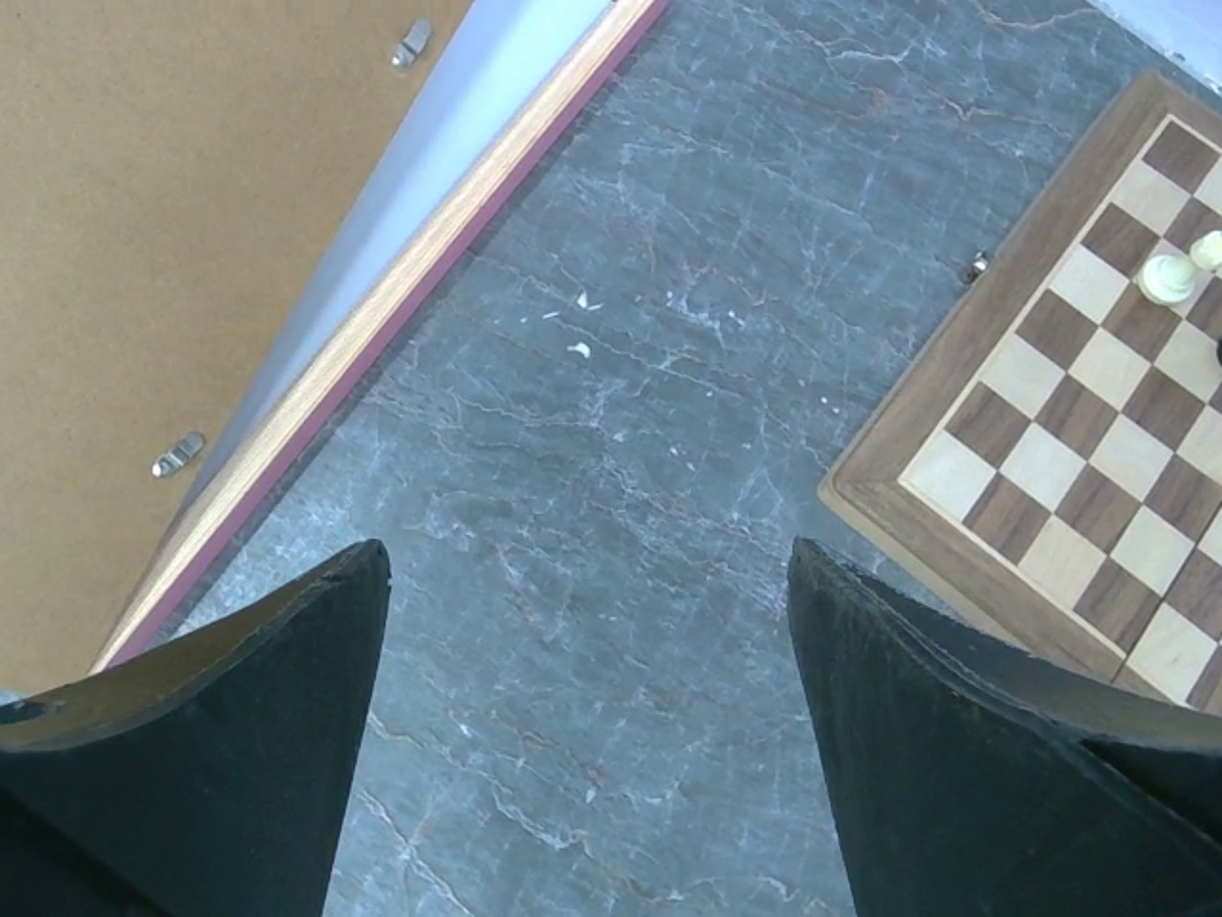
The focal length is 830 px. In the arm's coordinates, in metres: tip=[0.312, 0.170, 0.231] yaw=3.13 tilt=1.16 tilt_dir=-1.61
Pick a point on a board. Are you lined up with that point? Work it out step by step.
Board: at (1127, 501)
Going straight down, the gripper lands at: (554, 635)
Error right in the picture: about 0.252 m
Error up in the picture: about 0.058 m
Picture right, in the arm's axes = (cos(yaw), sin(yaw)) = (cos(3.13), sin(3.13)) = (-1.000, 0.012)
Picture up, in the arm's axes = (-sin(yaw), cos(yaw)) = (-0.012, -1.000)
Move = error right * picture right + error up * picture up = 0.252 * (-1.000, 0.012) + 0.058 * (-0.012, -1.000) = (-0.253, -0.055) m
Goal = tip + move = (0.312, 0.170) + (-0.253, -0.055) = (0.059, 0.115) m
Distance to move = sqrt((-0.253)^2 + (-0.055)^2) = 0.259 m
Lined up (within 0.02 m)? 0.259 >= 0.02, so no
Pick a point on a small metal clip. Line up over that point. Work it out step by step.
Small metal clip: at (188, 447)
Going straight down, the gripper lands at: (554, 635)
Error right in the picture: about -0.148 m
Error up in the picture: about 0.069 m
Picture right, in the arm's axes = (cos(yaw), sin(yaw)) = (cos(3.13), sin(3.13)) = (-1.000, 0.012)
Picture up, in the arm's axes = (-sin(yaw), cos(yaw)) = (-0.012, -1.000)
Move = error right * picture right + error up * picture up = -0.148 * (-1.000, 0.012) + 0.069 * (-0.012, -1.000) = (0.147, -0.071) m
Goal = tip + move = (0.312, 0.170) + (0.147, -0.071) = (0.459, 0.099) m
Distance to move = sqrt(0.147^2 + (-0.071)^2) = 0.163 m
Lined up before moving (within 0.02 m)? 0.163 >= 0.02, so no
